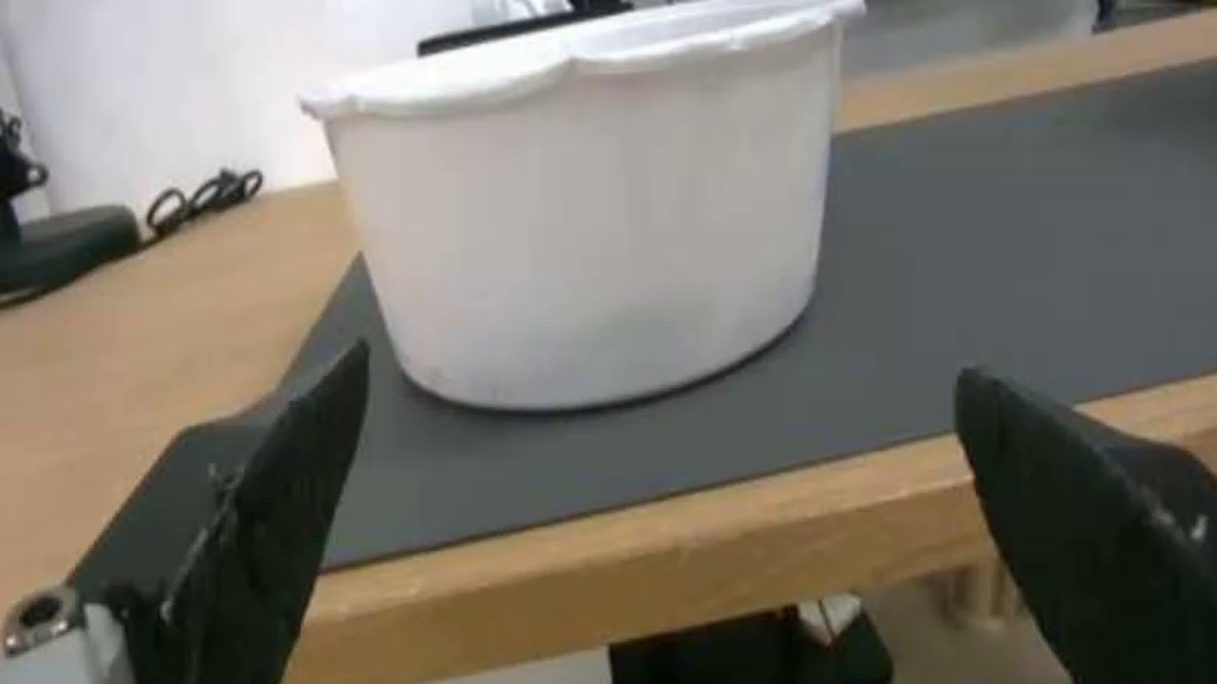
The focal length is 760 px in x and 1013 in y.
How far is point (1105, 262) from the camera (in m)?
0.349
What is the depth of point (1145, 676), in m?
0.086
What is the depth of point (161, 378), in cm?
41.5
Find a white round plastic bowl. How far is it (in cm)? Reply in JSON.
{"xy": [587, 202], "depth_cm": 26.5}
